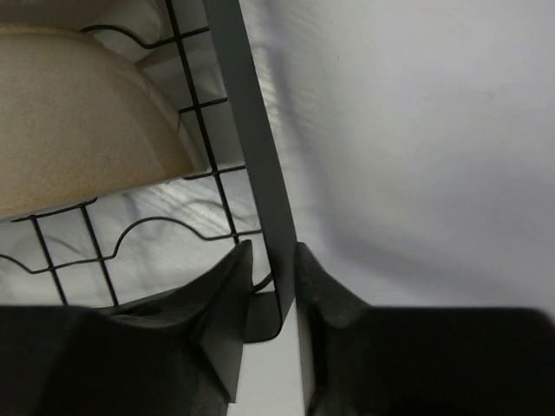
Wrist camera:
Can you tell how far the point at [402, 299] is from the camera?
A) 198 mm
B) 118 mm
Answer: A)
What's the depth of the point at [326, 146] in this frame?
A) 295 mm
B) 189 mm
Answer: B)
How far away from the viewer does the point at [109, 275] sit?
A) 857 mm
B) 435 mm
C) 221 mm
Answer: C)
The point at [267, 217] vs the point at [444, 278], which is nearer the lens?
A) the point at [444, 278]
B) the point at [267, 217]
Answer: B)
